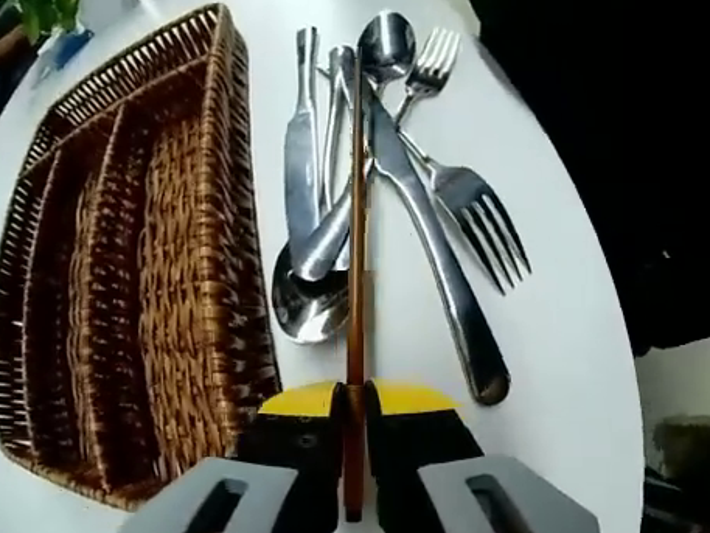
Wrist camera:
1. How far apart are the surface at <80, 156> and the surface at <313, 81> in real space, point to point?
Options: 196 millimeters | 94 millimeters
196 millimeters
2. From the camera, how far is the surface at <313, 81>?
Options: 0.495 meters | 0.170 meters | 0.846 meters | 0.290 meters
0.170 meters
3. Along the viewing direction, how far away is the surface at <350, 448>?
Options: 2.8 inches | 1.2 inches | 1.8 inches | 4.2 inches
4.2 inches
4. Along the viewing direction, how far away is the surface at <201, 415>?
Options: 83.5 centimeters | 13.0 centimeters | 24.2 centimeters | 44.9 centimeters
13.0 centimeters
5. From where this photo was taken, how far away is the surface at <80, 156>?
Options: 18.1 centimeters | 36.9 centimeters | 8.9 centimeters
18.1 centimeters
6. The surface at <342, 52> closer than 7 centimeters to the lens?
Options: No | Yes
No
